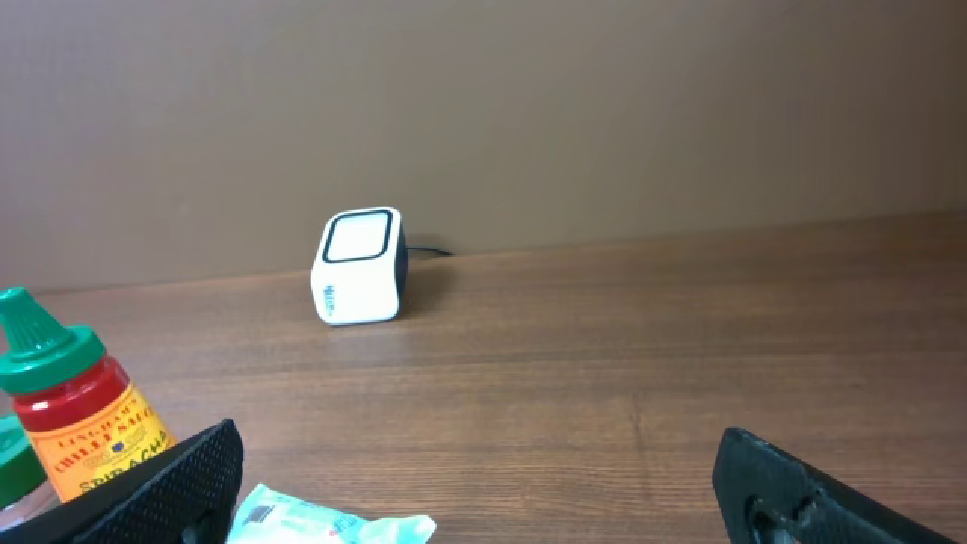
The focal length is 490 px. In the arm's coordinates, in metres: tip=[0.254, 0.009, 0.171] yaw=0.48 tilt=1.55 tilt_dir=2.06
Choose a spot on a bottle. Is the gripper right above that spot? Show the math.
Bottle: at (95, 429)
Spot straight below the gripper: below the picture
Gap right in the picture ≈ -0.199 m
Gap up in the picture ≈ 0.106 m
Picture right, in the arm's axes = (cos(yaw), sin(yaw)) = (cos(0.48), sin(0.48)) = (0.887, 0.462)
Picture up, in the arm's axes = (-sin(yaw), cos(yaw)) = (-0.462, 0.887)
Move = gap right · picture right + gap up · picture up = -0.199 · (0.887, 0.462) + 0.106 · (-0.462, 0.887) = (-0.225, 0.002) m
Goal = tip + move = (0.254, 0.009) + (-0.225, 0.002) = (0.029, 0.011) m
Length of the move = √((-0.225)² + 0.002²) = 0.225 m
Lined up (within 0.02 m)? 0.225 ≥ 0.02, so no
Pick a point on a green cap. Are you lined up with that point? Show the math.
Green cap: at (55, 352)
Spot straight below the gripper: below the picture
Gap right in the picture ≈ -0.206 m
Gap up in the picture ≈ 0.114 m
Picture right, in the arm's axes = (cos(yaw), sin(yaw)) = (cos(0.48), sin(0.48)) = (0.887, 0.462)
Picture up, in the arm's axes = (-sin(yaw), cos(yaw)) = (-0.462, 0.887)
Move = gap right · picture right + gap up · picture up = -0.206 · (0.887, 0.462) + 0.114 · (-0.462, 0.887) = (-0.235, 0.006) m
Goal = tip + move = (0.254, 0.009) + (-0.235, 0.006) = (0.019, 0.015) m
Length of the move = √((-0.235)² + 0.006²) = 0.235 m
Lined up (within 0.02 m)? 0.235 ≥ 0.02, so no
